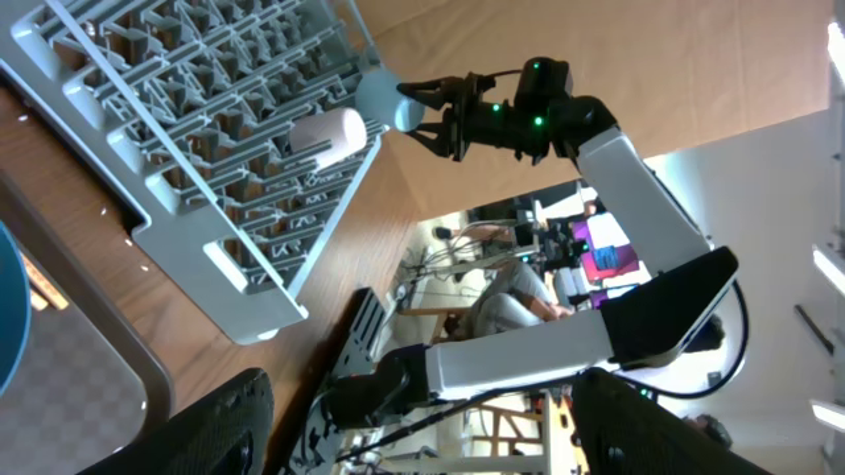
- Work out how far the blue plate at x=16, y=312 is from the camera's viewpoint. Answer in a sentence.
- In camera coordinates, the blue plate at x=16, y=312 has a depth of 257 millimetres.
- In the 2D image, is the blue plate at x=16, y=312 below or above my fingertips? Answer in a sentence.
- The blue plate at x=16, y=312 appears above the fingertips in the 2D image.
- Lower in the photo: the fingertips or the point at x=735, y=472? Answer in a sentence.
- In the photo, the point at x=735, y=472 appears lower than the fingertips.
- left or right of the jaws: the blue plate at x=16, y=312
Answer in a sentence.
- From the hand's current position, the blue plate at x=16, y=312 is to the left.
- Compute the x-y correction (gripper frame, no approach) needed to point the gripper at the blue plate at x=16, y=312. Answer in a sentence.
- Aligning the claw with the blue plate at x=16, y=312 in the gripper's frame takes 247 millimetres left and 81 millimetres down.
